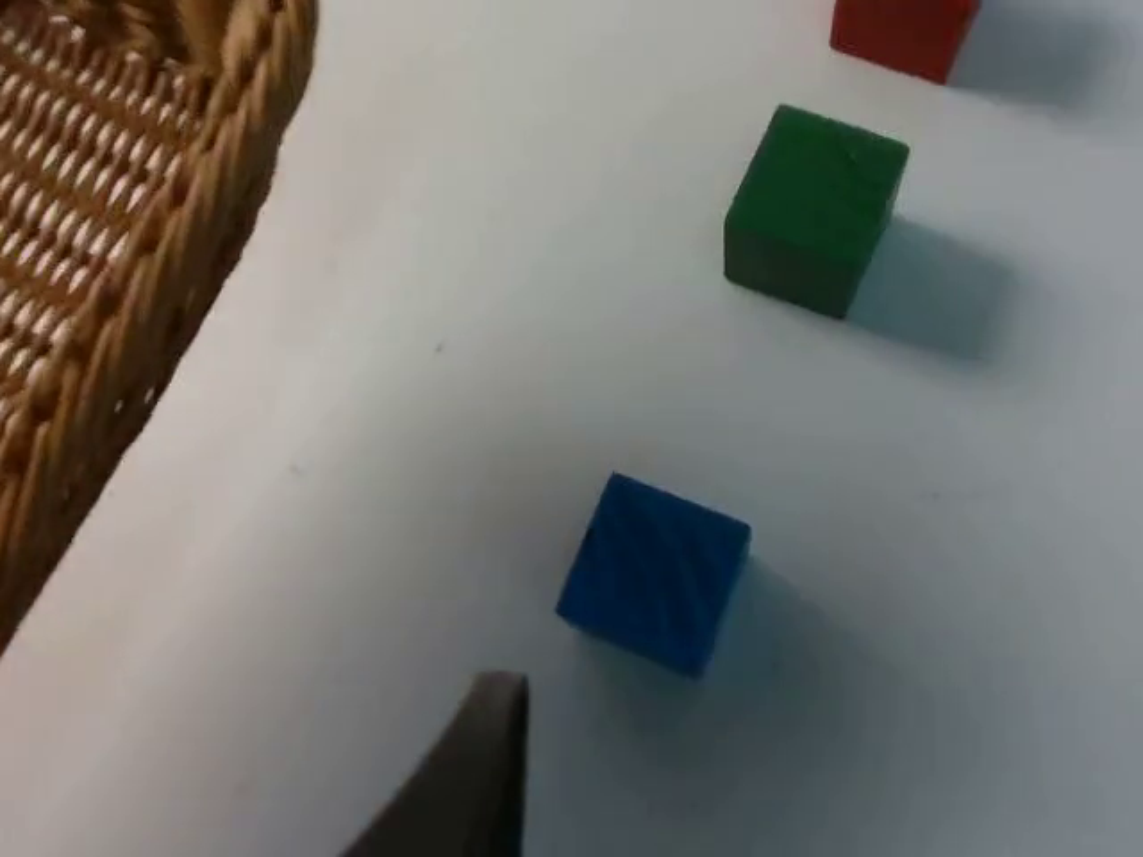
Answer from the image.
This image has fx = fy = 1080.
I need the width of the blue cube @ column 656, row 572. (Unit: inches) No need to be exact. Spell it out.
=> two inches
open gripper how much for the green cube @ column 817, row 209 in inches? No need to be exact. Spell it out.
=> two inches
what depth is the green cube @ column 817, row 209 at
(Unit: inches) No need to be exact. Spell it out.
=> fifteen inches
